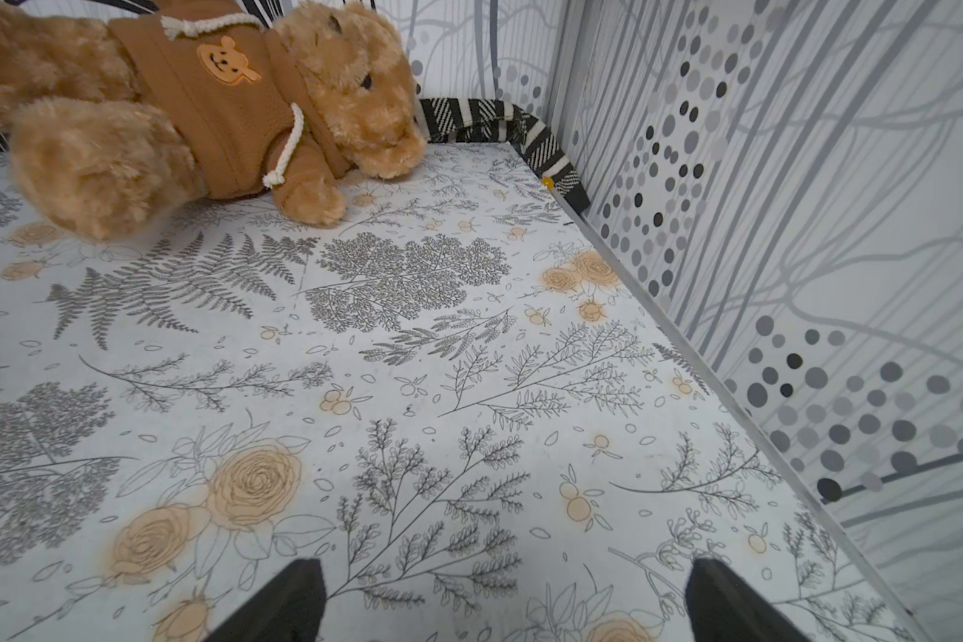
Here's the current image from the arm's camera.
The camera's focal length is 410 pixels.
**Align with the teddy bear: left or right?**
left

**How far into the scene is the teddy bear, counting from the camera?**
27.4 centimeters

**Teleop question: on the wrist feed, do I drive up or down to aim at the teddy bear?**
up

